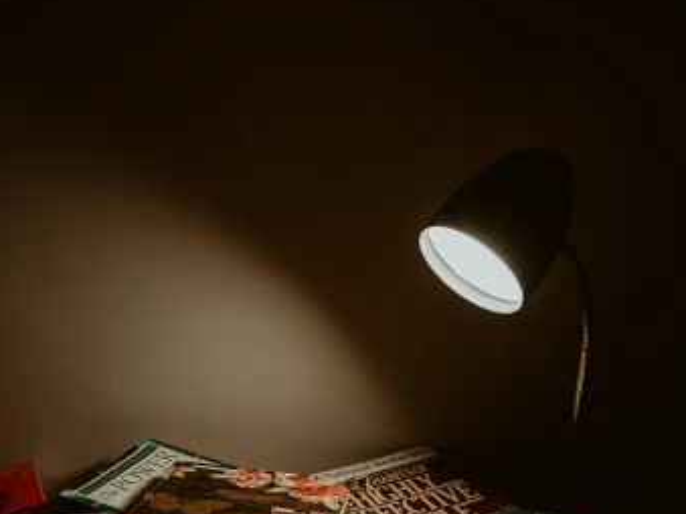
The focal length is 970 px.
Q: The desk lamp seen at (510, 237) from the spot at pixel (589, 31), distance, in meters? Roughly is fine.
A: 0.29
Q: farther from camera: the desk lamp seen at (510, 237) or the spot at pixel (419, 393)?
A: spot at pixel (419, 393)
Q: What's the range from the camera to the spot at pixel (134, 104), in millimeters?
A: 873
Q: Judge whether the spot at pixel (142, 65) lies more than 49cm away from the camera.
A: Yep.
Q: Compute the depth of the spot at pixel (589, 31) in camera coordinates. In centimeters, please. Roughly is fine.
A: 87
